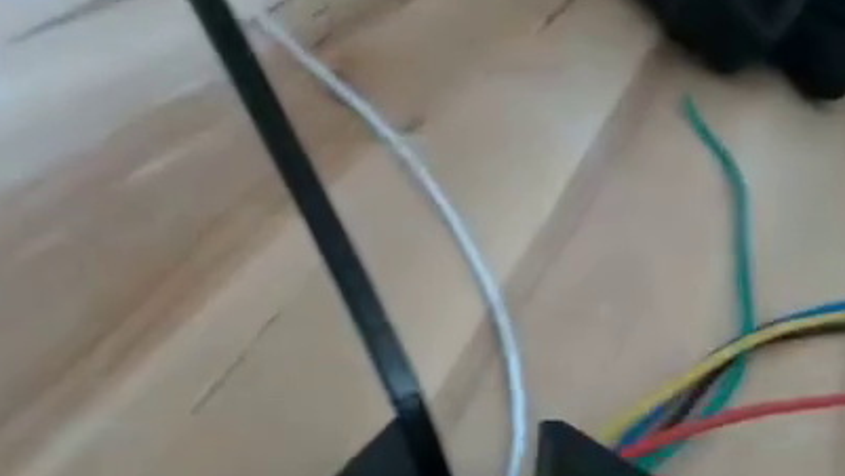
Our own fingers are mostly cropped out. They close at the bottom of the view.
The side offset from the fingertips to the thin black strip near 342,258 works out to 0.03 metres to the left.
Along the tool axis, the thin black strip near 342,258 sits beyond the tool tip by 0.06 metres.
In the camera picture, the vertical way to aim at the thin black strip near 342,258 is up.
